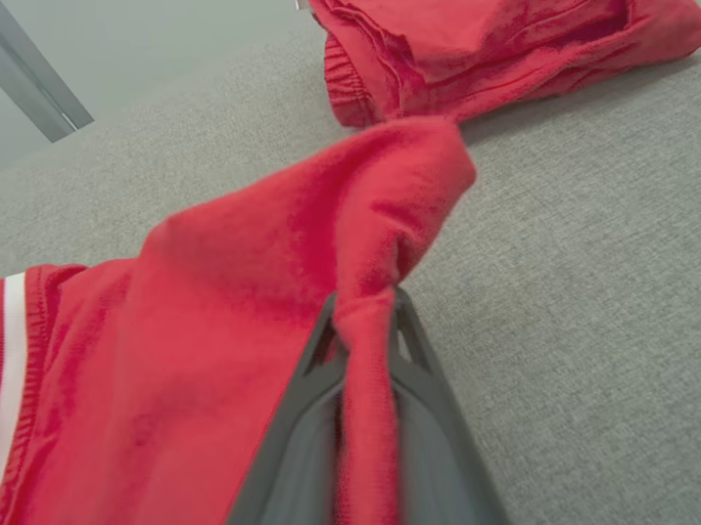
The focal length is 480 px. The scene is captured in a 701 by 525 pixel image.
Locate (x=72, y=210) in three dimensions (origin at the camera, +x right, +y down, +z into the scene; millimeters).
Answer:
(-168, -31, 289)

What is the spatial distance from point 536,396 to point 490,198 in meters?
0.08

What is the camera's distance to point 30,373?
6.49 inches

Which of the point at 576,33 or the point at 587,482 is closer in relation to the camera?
the point at 587,482

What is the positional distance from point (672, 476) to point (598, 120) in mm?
145

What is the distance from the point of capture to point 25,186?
1.142 ft

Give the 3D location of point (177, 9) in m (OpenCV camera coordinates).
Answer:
(-0.246, -0.360, 0.678)

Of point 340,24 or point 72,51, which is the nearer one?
point 340,24

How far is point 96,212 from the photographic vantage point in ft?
0.91

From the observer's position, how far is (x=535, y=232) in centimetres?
17.8

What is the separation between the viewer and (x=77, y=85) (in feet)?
2.29

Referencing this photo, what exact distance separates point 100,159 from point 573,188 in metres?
0.30

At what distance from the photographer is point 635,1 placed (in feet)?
0.60

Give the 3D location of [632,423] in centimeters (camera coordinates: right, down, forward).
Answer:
(7.7, 4.4, 13.1)

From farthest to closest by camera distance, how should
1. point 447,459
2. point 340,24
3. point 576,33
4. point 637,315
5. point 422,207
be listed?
point 340,24
point 576,33
point 637,315
point 422,207
point 447,459

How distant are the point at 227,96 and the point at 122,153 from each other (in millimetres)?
81

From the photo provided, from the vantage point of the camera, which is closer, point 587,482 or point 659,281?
point 587,482

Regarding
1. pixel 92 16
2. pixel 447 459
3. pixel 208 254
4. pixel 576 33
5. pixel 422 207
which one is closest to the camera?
pixel 447 459

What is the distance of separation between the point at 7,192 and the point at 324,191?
356mm

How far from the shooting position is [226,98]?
33.2cm

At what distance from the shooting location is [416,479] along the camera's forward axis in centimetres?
6.3

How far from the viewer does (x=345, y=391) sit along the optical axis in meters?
0.08

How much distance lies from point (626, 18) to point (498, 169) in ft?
0.26
